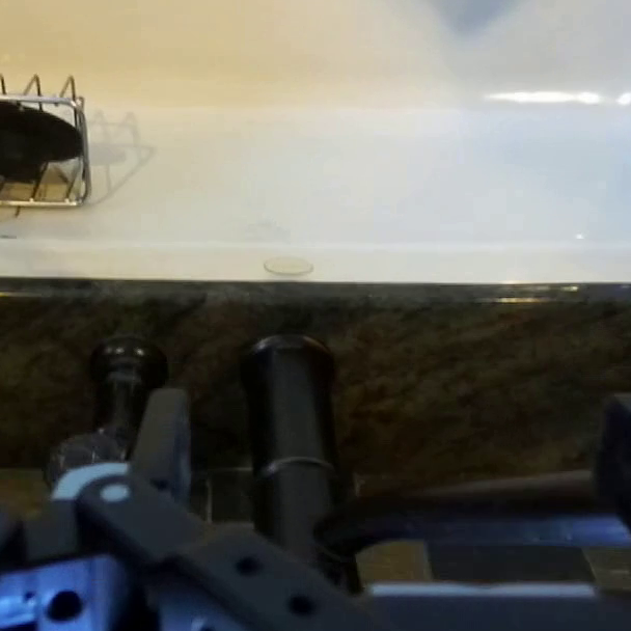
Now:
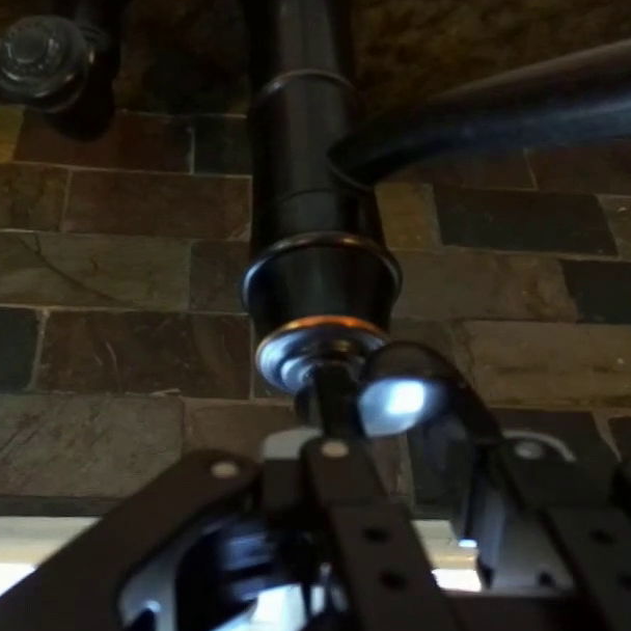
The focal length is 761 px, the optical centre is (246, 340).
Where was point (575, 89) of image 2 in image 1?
[475, 509]
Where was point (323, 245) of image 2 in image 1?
hidden
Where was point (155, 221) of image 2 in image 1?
hidden
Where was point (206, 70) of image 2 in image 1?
[219, 436]
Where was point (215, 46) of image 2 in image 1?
[226, 418]
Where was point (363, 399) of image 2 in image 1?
moved
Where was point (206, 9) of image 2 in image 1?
[217, 393]
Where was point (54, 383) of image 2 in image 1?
out of view
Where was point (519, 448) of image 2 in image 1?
on the gripper
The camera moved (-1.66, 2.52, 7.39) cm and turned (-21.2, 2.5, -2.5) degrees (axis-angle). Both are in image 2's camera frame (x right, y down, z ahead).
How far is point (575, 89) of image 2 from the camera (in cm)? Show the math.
In image 1: (475, 509)
Lens distortion: small
With the camera's turn undone = (475, 509) rotated by (21.2, -2.5, 2.5) degrees = (435, 232)
Shift in y = 232 - 89 = 143 px
Pixels from centre = 232 - 340 = -108 px
Depth = (focal length * move down - pixels from centre * move ahead) / shift = (761 * 2.52 - (-108) * 7.39) / 143 = (1917.72 - (-798.12)) / 143 = 2715.84 / 143 = 19.0 cm
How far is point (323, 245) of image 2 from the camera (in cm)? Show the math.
In image 1: hidden, so can't triangulate
Depth ≈ 25.4 cm
